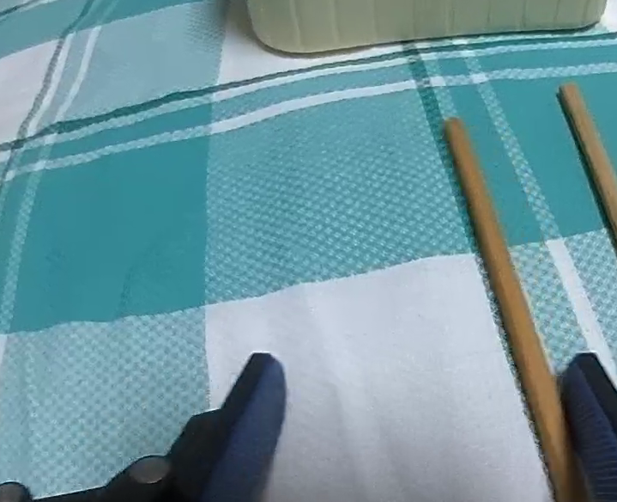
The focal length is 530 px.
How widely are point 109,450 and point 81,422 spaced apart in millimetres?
12

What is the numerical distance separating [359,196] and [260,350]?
5.4 cm

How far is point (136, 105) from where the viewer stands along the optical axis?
0.667 ft

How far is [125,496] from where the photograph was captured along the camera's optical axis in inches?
2.95

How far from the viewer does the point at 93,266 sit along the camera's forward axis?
0.158 m

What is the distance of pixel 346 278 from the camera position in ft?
0.459

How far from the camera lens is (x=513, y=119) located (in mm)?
163

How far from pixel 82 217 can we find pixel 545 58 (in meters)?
0.179

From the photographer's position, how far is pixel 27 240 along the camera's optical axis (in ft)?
0.561

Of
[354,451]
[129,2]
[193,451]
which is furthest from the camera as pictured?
[129,2]

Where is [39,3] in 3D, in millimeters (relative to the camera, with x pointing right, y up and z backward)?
(-193, 161, -302)

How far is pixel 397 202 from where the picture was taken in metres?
0.151

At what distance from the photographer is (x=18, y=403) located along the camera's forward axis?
13.5 cm

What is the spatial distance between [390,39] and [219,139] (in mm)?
78

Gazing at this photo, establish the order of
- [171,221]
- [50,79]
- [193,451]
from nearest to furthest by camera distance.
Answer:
[193,451] → [171,221] → [50,79]

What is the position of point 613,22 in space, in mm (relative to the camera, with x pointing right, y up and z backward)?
(131, 103, -191)

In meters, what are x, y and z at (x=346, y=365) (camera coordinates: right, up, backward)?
(0.009, -0.027, -0.125)

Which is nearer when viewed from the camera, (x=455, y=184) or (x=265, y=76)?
(x=455, y=184)

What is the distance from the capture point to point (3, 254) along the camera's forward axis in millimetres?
170

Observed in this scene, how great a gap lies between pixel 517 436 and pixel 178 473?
73mm

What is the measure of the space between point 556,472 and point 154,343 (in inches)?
4.12

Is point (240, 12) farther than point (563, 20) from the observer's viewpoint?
Yes

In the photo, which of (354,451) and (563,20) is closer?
(354,451)
